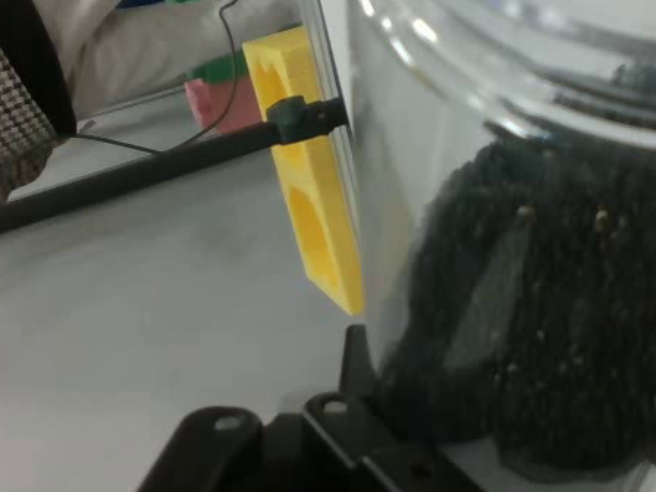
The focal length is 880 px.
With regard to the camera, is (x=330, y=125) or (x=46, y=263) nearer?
(x=330, y=125)

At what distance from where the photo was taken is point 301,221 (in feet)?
3.326

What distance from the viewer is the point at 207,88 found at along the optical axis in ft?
7.576

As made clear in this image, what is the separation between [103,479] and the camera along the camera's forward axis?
1142 millimetres

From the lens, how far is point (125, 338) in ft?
4.868

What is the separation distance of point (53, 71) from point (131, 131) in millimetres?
1109

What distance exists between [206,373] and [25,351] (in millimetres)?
397

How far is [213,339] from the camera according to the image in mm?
1397

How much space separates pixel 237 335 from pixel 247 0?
0.929 m

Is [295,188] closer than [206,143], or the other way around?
[206,143]

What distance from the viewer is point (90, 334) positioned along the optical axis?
1.535 meters

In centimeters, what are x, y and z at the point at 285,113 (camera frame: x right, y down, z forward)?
(-3.4, -10.7, 71.3)

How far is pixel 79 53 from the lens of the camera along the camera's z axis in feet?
5.975

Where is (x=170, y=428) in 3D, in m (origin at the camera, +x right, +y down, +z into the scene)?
(-0.208, 0.241, 1.205)

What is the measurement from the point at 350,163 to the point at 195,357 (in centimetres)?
61.3

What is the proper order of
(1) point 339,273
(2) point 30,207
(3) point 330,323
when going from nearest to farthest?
(2) point 30,207 → (1) point 339,273 → (3) point 330,323

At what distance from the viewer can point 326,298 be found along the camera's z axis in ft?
4.627

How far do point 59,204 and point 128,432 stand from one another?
585 millimetres

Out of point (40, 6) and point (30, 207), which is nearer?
point (30, 207)

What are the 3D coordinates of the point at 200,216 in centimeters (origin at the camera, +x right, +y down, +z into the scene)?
(-27.4, -6.4, 192.1)

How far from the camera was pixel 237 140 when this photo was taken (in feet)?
2.454

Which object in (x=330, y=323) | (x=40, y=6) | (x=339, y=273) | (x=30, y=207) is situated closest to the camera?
(x=30, y=207)

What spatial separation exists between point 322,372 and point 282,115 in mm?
575
